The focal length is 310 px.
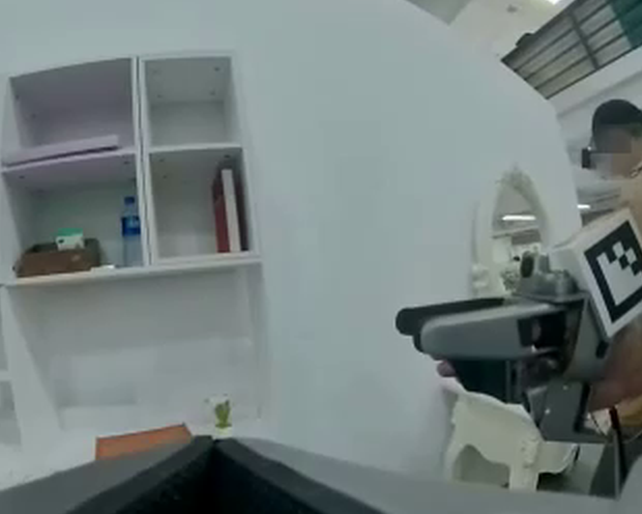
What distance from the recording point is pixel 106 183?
2.747ft

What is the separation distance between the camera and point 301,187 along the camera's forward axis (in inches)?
44.24

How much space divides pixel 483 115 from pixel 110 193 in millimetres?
1725

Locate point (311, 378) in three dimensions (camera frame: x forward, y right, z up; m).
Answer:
(1.068, -0.018, -0.424)

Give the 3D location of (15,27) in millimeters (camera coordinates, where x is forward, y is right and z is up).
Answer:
(807, -1249, 1132)

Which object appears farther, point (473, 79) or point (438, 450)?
point (473, 79)

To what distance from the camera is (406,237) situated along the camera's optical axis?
126.8cm

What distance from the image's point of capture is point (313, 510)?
0.060 meters

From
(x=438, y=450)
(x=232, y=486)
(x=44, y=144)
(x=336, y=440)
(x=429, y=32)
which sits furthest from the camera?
(x=429, y=32)

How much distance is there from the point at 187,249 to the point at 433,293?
96.3 cm

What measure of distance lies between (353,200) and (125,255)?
2.694 ft

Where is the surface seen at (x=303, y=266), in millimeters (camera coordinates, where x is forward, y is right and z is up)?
(1095, -59, -32)

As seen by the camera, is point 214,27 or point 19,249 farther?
point 214,27

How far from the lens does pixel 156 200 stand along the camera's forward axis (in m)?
0.929

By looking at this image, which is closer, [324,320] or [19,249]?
[19,249]

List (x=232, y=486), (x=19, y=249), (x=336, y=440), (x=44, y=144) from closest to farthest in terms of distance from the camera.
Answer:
(x=232, y=486)
(x=19, y=249)
(x=44, y=144)
(x=336, y=440)

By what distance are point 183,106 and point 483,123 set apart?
1.394m

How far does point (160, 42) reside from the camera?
1012 millimetres

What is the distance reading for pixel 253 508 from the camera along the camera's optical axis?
0.074 meters

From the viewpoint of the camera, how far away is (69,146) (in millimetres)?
627

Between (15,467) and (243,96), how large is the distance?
4.079 ft

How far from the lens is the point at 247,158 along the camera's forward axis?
2.717 feet

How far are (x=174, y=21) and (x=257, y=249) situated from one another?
1.066 metres
